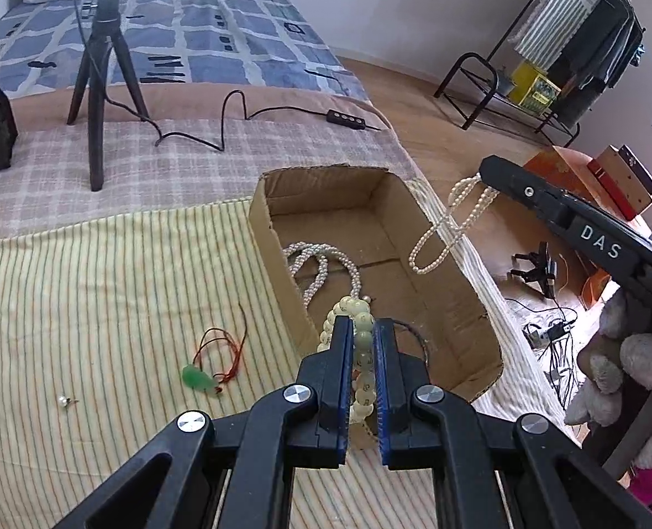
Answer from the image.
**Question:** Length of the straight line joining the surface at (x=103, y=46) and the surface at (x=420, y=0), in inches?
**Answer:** About 69.5 inches.

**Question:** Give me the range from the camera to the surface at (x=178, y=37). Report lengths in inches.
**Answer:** About 21.6 inches.

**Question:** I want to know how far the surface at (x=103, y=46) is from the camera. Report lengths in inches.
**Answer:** About 8.8 inches.

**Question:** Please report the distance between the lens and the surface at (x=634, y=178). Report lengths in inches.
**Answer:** About 45.8 inches.

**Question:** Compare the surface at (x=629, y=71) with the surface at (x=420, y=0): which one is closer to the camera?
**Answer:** The surface at (x=420, y=0).

